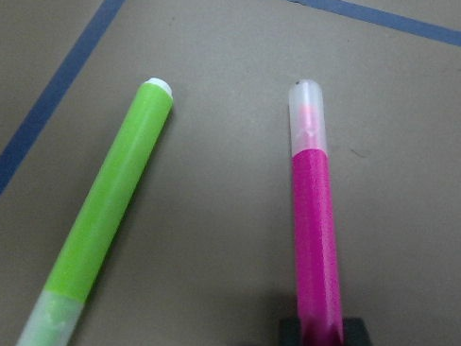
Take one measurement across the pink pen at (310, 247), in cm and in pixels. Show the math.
Real size ~ 1.4 cm
Endpoints: (296, 249), (335, 246)
Size in the image = sqrt((335 - 296)**2 + (249 - 246)**2) = 39 px
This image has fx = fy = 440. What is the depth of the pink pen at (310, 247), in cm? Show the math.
Depth = focal length * real size / size in the image = 440 * 1.4 / 39 = 15.8 cm
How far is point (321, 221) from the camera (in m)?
0.167
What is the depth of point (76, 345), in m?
0.161
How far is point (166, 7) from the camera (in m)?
0.230
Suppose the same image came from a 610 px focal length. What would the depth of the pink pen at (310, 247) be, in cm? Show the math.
Depth = focal length * real size / size in the image = 610 * 1.4 / 39 = 21.9 cm
